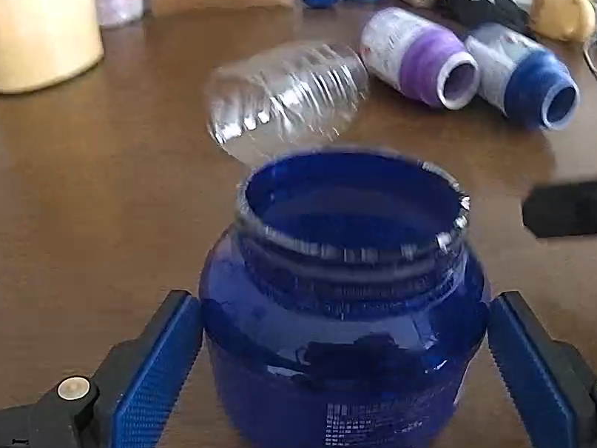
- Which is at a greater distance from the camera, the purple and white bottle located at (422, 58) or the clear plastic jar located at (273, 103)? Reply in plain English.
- Looks like the purple and white bottle.
